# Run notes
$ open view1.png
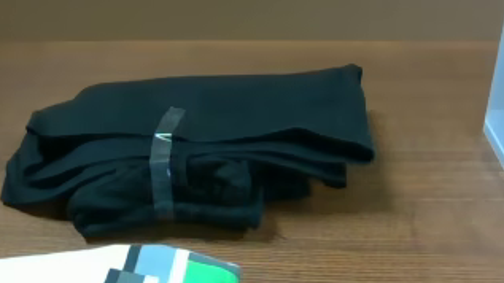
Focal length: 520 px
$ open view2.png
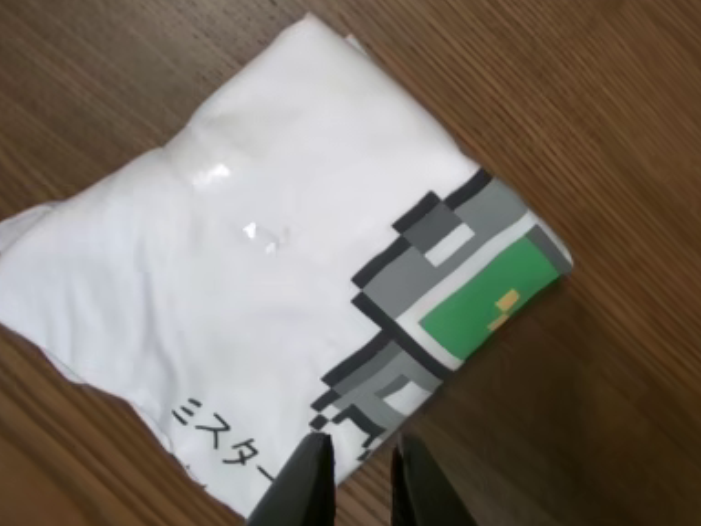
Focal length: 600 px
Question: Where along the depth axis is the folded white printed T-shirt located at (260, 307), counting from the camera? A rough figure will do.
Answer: 22 cm.

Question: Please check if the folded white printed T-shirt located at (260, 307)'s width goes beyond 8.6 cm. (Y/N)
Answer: Y.

